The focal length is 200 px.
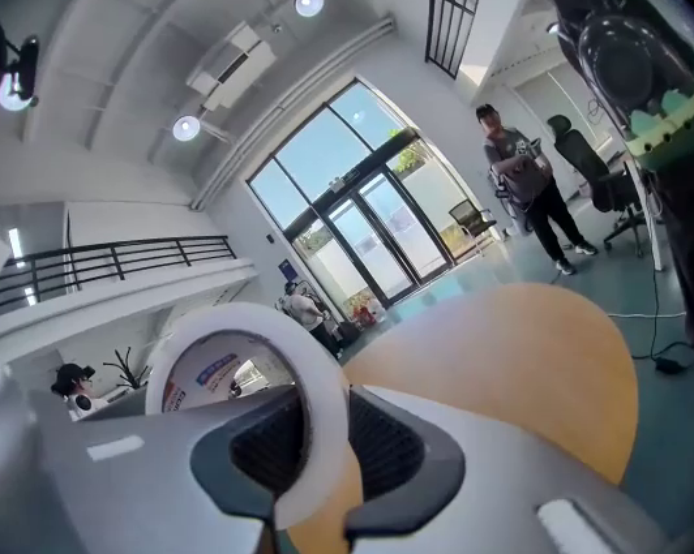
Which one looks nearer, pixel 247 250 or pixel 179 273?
pixel 179 273

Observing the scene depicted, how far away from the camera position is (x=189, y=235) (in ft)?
10.890

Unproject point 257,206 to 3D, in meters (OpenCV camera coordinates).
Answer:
(-1.889, -1.523, 3.847)

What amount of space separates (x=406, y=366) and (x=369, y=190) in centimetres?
357.0

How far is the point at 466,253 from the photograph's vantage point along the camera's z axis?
3.380 metres

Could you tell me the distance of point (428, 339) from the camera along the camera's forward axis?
651 millimetres

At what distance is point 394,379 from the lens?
0.570 m

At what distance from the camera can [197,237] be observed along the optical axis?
333.9 cm

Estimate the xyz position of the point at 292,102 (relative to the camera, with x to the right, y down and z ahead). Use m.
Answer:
(-1.017, -3.508, 3.112)

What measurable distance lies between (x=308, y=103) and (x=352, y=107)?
88.9cm

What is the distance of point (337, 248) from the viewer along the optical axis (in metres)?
3.958

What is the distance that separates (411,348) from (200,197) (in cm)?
500.0

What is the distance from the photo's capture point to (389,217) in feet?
11.830

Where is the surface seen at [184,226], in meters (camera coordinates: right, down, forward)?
(-3.363, -1.099, 3.301)

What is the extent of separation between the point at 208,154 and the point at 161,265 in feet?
9.730

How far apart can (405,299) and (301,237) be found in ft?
8.077

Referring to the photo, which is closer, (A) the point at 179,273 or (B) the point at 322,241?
(A) the point at 179,273

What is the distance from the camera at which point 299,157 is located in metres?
3.749

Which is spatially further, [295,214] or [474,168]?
[295,214]

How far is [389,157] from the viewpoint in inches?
132.59

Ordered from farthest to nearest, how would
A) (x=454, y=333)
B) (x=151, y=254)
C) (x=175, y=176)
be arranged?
(x=175, y=176) > (x=151, y=254) > (x=454, y=333)

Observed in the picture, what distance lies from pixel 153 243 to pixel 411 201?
4640mm

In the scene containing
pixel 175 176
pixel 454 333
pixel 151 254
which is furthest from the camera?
pixel 175 176
